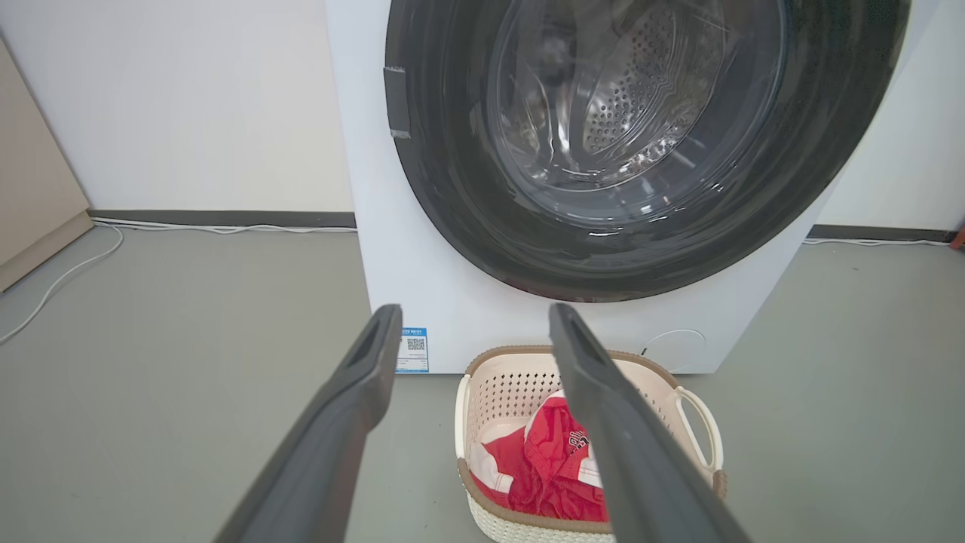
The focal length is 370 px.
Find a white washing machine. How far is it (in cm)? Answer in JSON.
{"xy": [601, 144], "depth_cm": 43.9}
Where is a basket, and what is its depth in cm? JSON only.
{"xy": [510, 379], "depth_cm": 51.2}
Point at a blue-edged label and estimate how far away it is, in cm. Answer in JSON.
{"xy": [413, 348], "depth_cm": 58.1}
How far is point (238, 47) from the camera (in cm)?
75.4
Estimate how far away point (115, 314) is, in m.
0.740
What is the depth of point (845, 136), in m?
0.356
